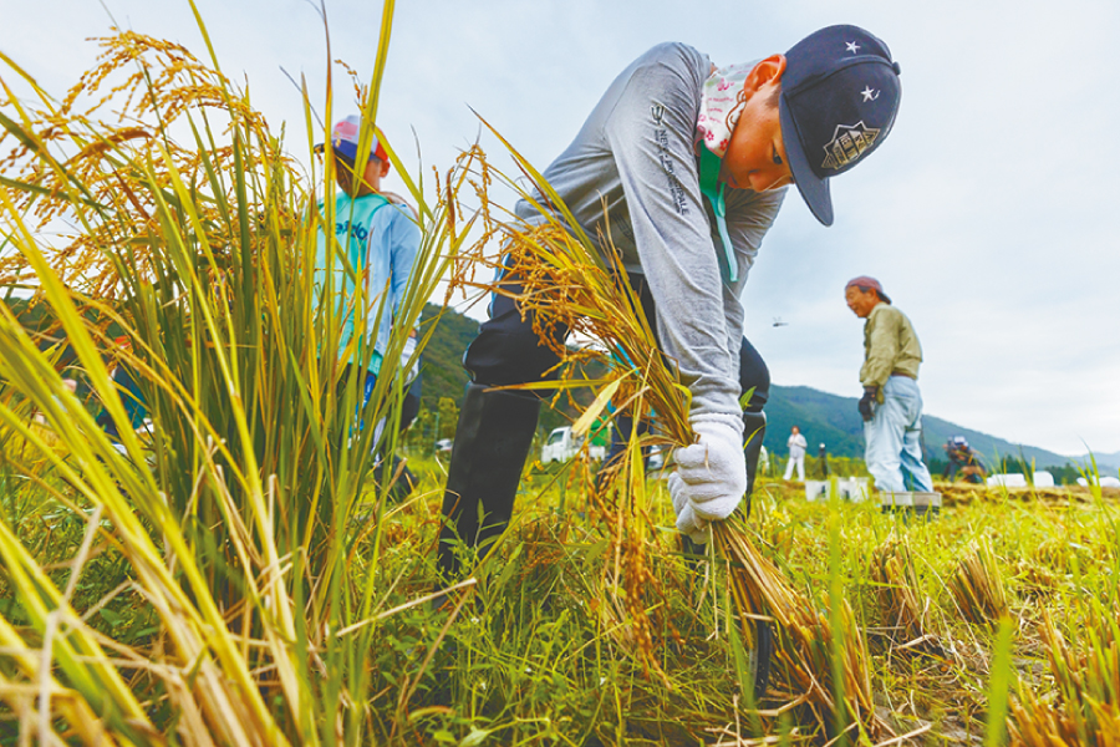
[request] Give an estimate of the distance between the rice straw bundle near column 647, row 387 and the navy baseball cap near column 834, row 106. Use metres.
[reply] Around 0.523m, point to point.
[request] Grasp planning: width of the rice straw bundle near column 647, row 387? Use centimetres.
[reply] 14.5cm, roughly.
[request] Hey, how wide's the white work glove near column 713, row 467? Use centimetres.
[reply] Somewhere near 8.5cm.
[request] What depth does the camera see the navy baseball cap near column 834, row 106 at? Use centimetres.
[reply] Depth: 89.9cm.
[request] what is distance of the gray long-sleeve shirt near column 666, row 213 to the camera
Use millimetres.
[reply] Maybe 845mm.
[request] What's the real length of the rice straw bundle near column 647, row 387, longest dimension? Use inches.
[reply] around 31.5in
